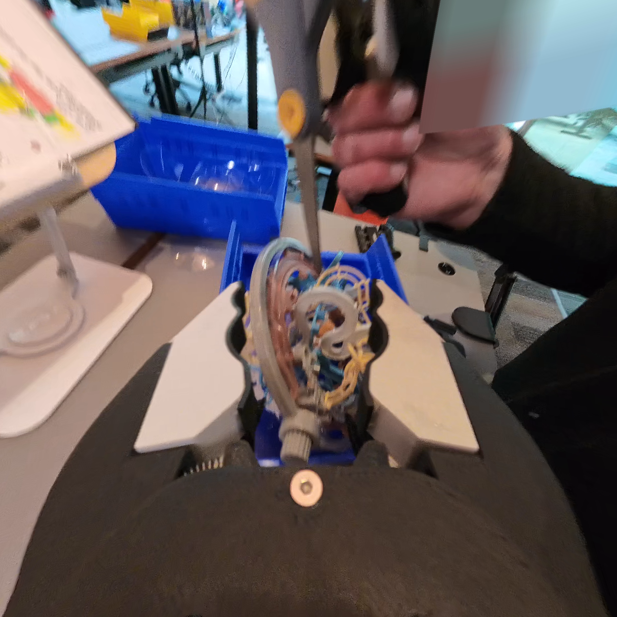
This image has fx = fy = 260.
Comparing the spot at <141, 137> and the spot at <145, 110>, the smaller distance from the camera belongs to the spot at <141, 137>.
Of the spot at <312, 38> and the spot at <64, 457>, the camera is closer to the spot at <312, 38>.
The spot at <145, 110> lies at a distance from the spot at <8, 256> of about 3414 millimetres.
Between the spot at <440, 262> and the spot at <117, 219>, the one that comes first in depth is the spot at <117, 219>.
